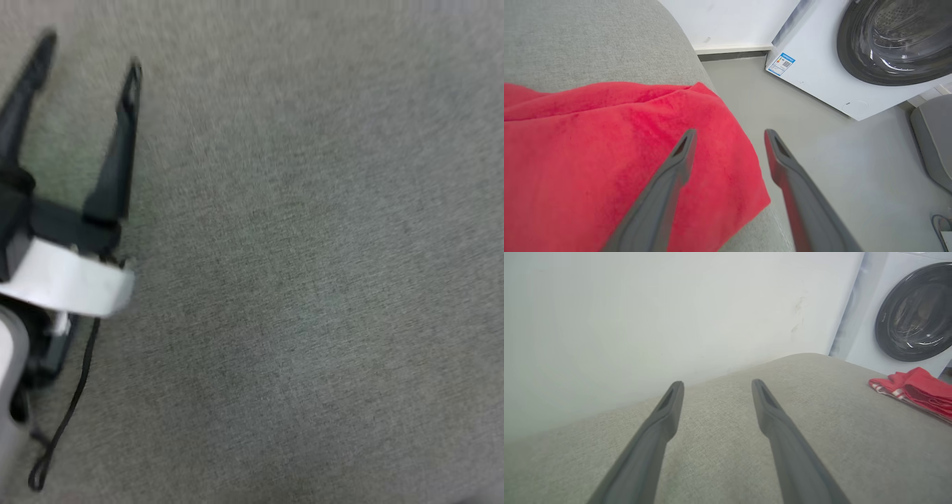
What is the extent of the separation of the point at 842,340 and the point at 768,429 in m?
1.107

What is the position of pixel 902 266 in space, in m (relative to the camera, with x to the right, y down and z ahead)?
(0.769, -0.461, 0.696)

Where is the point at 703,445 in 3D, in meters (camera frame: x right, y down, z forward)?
(-0.025, 0.078, 0.182)

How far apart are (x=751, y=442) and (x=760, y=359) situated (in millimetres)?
484

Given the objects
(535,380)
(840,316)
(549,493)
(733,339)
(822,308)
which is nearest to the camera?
(549,493)

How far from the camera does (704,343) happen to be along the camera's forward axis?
0.468 meters

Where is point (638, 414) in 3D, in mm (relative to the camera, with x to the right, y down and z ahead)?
(-118, 59, 229)

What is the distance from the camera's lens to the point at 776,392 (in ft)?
0.950

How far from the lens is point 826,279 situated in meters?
0.689

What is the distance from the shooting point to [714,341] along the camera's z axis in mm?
489

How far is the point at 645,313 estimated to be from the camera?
1.150 feet

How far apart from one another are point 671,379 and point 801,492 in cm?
42.7

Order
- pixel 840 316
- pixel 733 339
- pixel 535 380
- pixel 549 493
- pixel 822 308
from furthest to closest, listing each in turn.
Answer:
pixel 840 316 → pixel 822 308 → pixel 733 339 → pixel 535 380 → pixel 549 493

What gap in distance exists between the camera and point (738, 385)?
306mm

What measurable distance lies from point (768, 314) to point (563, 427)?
569mm

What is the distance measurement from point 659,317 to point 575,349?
16.4cm

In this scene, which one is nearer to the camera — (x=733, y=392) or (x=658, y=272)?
(x=733, y=392)

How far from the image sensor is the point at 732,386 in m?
0.303

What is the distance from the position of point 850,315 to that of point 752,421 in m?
0.994

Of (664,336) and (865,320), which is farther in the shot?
(865,320)

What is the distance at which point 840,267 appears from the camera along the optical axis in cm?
71.8

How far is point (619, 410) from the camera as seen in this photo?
243 millimetres

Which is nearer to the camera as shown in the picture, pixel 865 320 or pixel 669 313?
pixel 669 313
